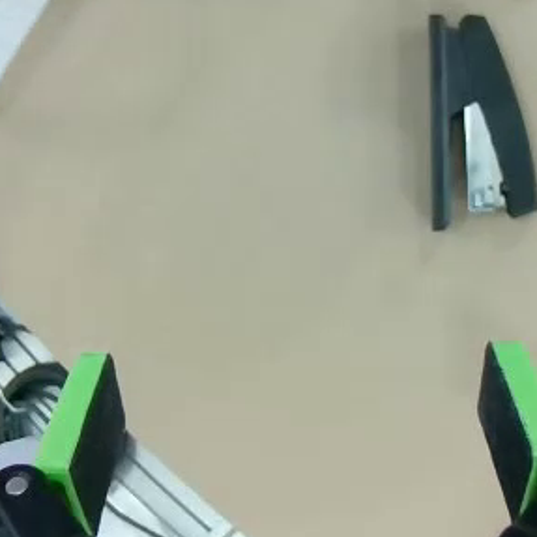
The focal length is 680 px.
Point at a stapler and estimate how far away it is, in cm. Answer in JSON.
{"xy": [470, 81], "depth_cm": 36.2}
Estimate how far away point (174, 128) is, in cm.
44.0
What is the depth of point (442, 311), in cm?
39.1
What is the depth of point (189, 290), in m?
0.44
